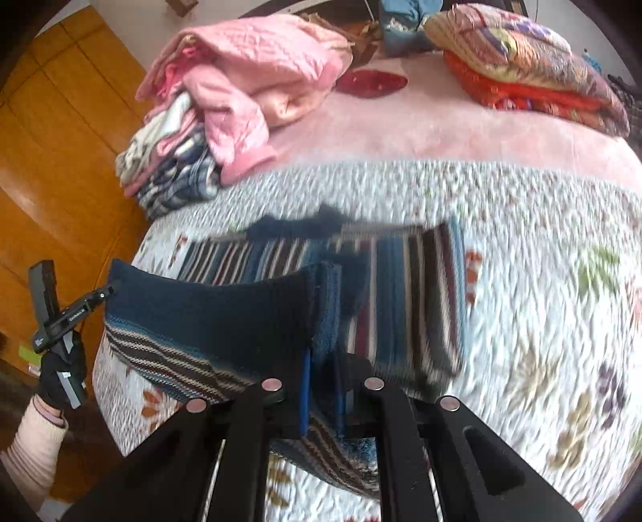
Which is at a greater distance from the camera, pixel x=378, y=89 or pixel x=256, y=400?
Pixel x=378, y=89
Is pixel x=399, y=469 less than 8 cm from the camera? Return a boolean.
True
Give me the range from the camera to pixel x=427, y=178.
36.1 cm
